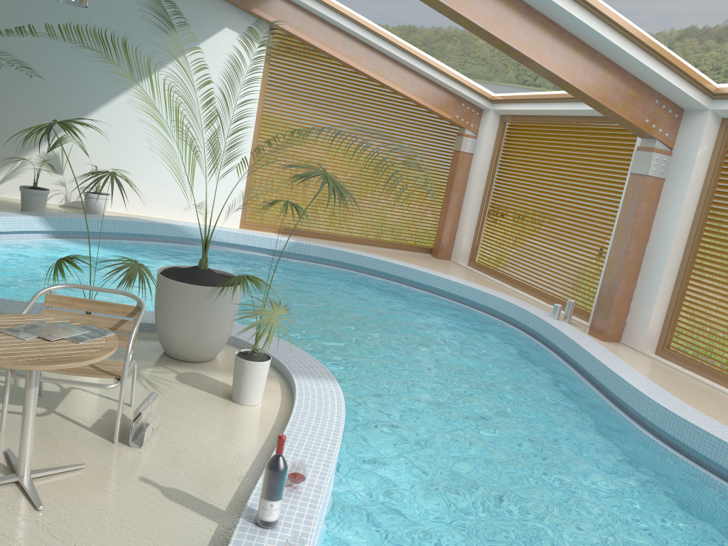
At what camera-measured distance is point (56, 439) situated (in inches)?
135

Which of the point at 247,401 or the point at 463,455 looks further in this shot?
the point at 463,455

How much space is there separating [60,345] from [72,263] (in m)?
1.82

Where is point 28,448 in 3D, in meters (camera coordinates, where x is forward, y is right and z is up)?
(2.96, -1.57, -0.82)

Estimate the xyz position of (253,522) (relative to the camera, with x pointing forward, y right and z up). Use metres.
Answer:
(2.89, -0.51, -1.14)

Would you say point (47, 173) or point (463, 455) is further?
point (47, 173)

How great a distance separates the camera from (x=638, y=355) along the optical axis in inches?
309

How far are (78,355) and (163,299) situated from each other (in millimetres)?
1526

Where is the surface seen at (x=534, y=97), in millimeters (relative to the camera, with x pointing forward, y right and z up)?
(10582, 2870, 2941)

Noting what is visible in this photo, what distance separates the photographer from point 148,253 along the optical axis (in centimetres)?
951

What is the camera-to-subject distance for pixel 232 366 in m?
4.94

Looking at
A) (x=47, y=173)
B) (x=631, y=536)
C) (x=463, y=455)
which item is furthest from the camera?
(x=47, y=173)

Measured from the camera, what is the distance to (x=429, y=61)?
1130 cm

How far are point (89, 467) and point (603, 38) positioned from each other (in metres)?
6.44

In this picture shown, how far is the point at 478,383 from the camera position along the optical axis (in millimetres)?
6462

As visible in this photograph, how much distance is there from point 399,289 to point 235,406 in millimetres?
6340

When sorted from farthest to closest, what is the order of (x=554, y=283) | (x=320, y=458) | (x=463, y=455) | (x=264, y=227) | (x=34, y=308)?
(x=554, y=283) > (x=264, y=227) > (x=34, y=308) > (x=463, y=455) > (x=320, y=458)

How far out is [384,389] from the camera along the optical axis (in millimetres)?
5801

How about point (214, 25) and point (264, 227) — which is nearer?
point (214, 25)

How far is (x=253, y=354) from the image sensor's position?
4.30 metres

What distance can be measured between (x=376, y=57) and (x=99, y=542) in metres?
10.2

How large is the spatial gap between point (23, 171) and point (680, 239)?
32.4ft

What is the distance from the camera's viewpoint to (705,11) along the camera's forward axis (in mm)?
14406
